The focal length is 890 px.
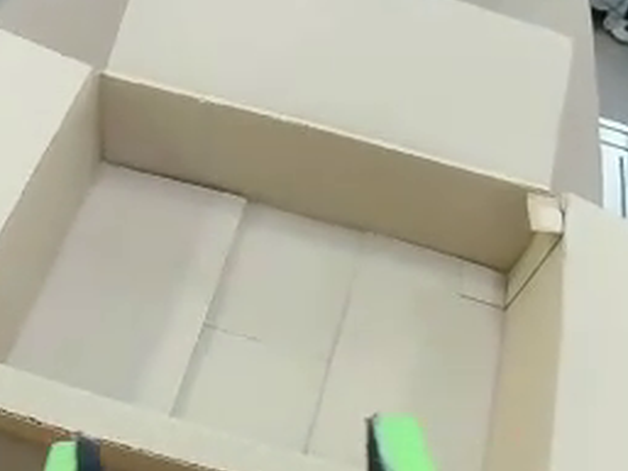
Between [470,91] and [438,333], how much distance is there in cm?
18.5

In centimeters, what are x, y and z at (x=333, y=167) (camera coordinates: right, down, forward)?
(1.5, -5.1, 66.0)

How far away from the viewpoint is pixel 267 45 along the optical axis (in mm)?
662

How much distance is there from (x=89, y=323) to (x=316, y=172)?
20.3cm

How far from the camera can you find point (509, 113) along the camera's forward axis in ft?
2.20

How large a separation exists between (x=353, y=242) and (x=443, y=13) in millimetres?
193

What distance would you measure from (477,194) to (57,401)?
13.73 inches

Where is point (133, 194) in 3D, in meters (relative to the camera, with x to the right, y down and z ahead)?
(-0.143, -0.033, 0.692)

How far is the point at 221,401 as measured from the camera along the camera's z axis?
0.60 meters

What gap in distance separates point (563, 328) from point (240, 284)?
240 millimetres

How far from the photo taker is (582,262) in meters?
0.59

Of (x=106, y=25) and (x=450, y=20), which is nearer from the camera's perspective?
(x=450, y=20)

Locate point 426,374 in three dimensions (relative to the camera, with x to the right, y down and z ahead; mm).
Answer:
(83, 101, 639)

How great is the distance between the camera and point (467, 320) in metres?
0.68

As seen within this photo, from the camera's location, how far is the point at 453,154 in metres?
0.64

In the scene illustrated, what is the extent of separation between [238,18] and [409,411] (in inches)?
12.50

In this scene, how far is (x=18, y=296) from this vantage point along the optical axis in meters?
0.58

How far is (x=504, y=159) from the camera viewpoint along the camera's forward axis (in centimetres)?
64.9

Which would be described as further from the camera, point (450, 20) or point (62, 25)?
point (62, 25)

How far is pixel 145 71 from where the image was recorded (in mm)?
635
